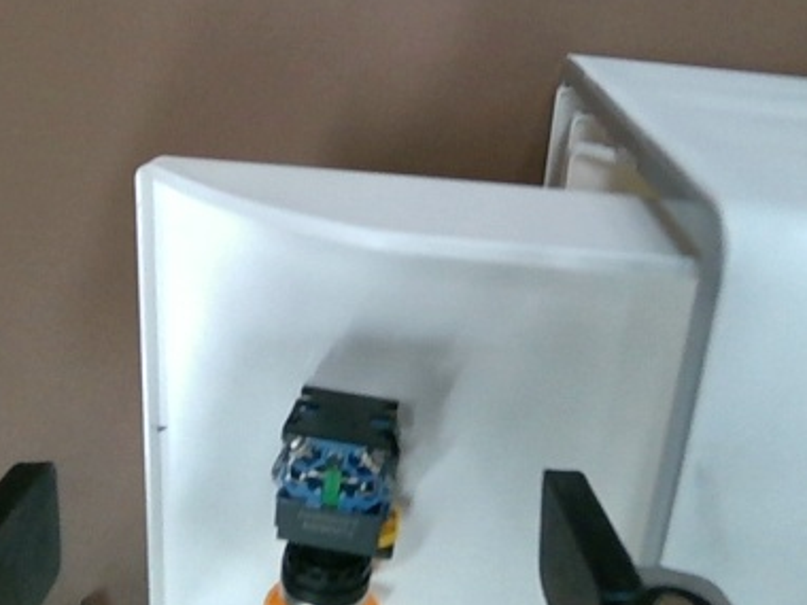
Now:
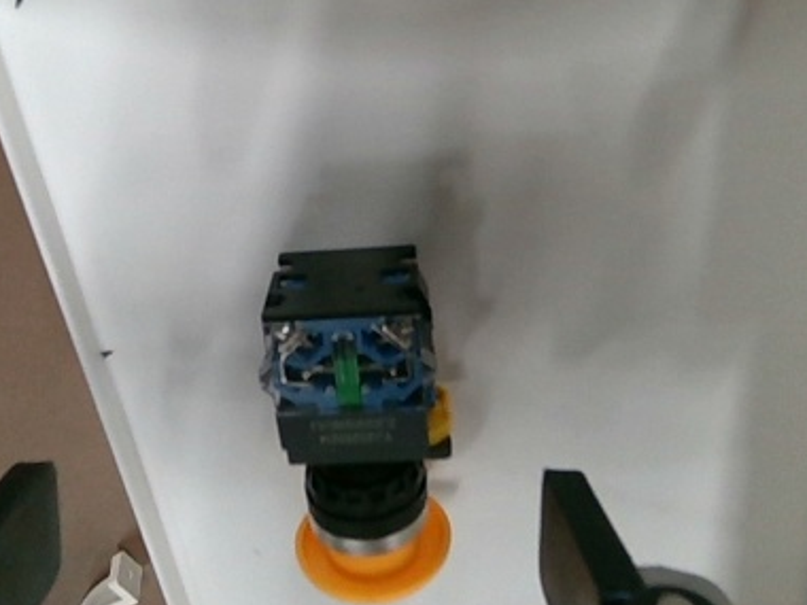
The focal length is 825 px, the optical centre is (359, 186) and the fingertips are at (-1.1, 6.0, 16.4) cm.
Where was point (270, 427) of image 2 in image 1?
[269, 508]
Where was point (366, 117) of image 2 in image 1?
[384, 308]
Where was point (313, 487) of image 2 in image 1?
[288, 559]
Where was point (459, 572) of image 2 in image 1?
out of view
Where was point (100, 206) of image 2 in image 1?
[191, 325]
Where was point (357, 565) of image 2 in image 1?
out of view
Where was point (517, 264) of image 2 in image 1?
[466, 433]
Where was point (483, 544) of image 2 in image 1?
out of view
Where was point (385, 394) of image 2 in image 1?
[355, 502]
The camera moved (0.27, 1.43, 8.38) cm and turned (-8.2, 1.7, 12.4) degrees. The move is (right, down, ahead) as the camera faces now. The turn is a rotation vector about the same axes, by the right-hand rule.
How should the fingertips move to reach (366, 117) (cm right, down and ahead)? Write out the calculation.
Same point in image 1: (384, 308)
Lens distortion: small
Without the rotation = (384, 308) rotated by (8.2, -1.7, -12.4) degrees = (372, 184)
Parallax in y = 184 − 117 = 67 px
Pixels from centre = 184 − 186 = -2 px
Depth = (focal length × move down − pixels from centre × move ahead) ÷ parallax = (825 × 1.43 − (-2) × 8.38) ÷ 67 = (1179.75 − (-16.76)) ÷ 67 = 1196.51 ÷ 67 = 17.9 cm
Right of the camera = (x − centre x) × depth ÷ focal length = (366 − 359) × 17.9 ÷ 825 = 0.2 cm
Down from the camera = (y − centre y) × depth ÷ focal length = (117 − 186) × 17.9 ÷ 825 = -1.5 cm
Offset = (right, down, depth) − fingertips = (0.2, -1.5, 17.9) − (-1.1, 6.0, 16.4) = (1.3, -7.5, 1.5) cm
Would the fingertips close on that exact spot? no
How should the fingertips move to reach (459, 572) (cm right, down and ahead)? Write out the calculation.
Same point in image 1: out of view, so can't triangulate
Depth by eye ≈ 24.1 cm
Right of the camera = (x − centre x) × depth ÷ focal length = (459 − 359) × 24.1 ÷ 825 = 2.9 cm
Down from the camera = (y − centre y) × depth ÷ focal length = (572 − 186) × 24.1 ÷ 825 = 11.3 cm
Offset = (right, down, depth) − fingertips = (2.9, 11.3, 24.1) − (-1.1, 6.0, 16.4) = (4.0, 5.3, 7.7) cm
Would the fingertips close on that exact spot? no
